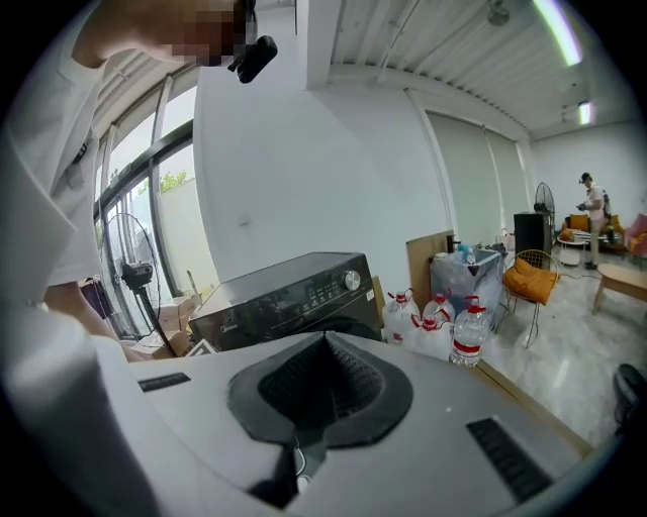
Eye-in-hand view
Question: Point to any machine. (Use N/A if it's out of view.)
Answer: <293, 292>

